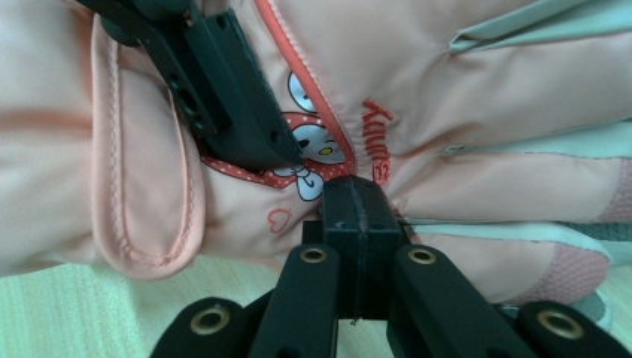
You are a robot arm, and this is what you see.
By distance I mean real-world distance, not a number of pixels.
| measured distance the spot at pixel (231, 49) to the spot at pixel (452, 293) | 7.1 cm |
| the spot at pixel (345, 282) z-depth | 7.9 cm |
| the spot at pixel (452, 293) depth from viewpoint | 6.0 cm |
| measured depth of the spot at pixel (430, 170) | 9.7 cm |
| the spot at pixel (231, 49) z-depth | 7.6 cm |
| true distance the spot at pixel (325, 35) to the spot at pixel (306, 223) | 5.2 cm |
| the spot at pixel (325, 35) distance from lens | 8.8 cm |
